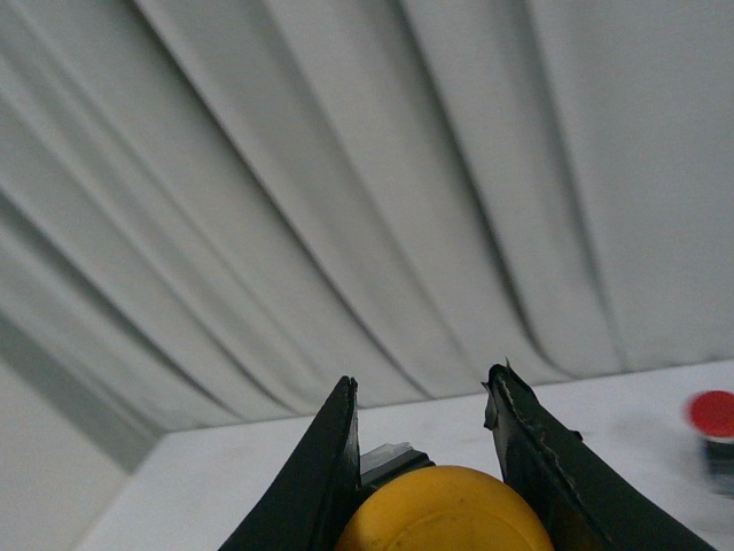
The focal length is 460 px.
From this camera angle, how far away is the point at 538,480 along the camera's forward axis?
7.4 centimetres

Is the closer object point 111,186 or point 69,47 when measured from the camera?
point 69,47

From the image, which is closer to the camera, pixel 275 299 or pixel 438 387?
pixel 275 299

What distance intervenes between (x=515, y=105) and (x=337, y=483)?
30.2 centimetres

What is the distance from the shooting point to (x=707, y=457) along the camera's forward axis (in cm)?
32.5

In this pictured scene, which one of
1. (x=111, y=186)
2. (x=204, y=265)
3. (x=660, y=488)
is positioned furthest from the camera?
(x=204, y=265)

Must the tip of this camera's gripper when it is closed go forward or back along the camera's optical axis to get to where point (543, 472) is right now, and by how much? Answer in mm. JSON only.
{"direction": "back", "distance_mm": 28}

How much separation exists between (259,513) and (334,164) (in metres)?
0.354

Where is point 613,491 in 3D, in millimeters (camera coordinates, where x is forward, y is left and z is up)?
(64, -35, -30)

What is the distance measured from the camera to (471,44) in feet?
0.956

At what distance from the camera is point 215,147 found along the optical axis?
40.6 cm

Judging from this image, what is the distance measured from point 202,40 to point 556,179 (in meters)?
0.282

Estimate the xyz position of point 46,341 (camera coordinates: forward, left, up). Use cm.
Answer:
(76.7, 54.5, -10.2)

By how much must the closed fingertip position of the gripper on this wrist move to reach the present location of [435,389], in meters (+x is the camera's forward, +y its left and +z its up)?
(0.451, -0.074, -0.109)

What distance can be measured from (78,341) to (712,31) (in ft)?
2.826

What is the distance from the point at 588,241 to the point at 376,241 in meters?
0.181

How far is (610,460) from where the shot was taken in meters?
0.400

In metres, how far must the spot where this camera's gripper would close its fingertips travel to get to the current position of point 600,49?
0.270

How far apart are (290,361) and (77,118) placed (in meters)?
0.358

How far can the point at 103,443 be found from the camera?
831mm

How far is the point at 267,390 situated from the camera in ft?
2.176

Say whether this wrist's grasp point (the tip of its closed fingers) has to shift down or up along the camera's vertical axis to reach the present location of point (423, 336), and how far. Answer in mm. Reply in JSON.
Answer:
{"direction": "down", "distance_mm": 37}

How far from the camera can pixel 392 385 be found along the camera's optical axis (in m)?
0.567

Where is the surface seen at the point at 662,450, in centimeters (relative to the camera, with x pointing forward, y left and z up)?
(38.4, -25.0, -14.4)

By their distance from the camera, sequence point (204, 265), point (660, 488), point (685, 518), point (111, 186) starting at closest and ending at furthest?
point (685, 518) < point (660, 488) < point (111, 186) < point (204, 265)

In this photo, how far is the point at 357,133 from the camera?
34.9cm

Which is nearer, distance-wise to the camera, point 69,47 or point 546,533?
point 546,533
